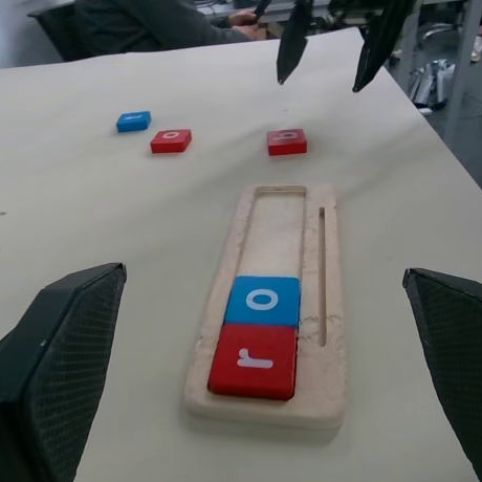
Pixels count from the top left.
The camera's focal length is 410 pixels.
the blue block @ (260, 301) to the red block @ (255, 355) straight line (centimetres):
2.8
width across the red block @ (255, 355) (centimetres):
2.9
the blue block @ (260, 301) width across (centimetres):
2.9
